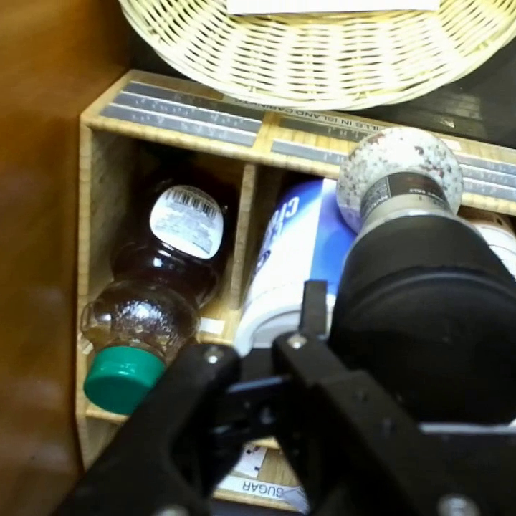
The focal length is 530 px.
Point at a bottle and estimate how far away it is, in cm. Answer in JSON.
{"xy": [173, 244], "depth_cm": 32.5}
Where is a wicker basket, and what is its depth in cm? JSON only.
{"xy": [357, 59], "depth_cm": 31.3}
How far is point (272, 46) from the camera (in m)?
0.317
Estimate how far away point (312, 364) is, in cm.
11.3
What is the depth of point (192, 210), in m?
0.350
